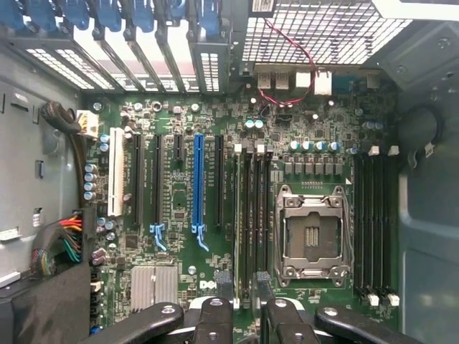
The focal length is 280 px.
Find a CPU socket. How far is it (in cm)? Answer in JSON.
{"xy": [311, 241], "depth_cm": 28.8}
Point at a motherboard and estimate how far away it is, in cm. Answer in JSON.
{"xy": [238, 184], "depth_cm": 27.9}
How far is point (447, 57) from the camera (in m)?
0.19
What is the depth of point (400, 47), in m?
0.22
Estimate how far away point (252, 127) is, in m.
0.29
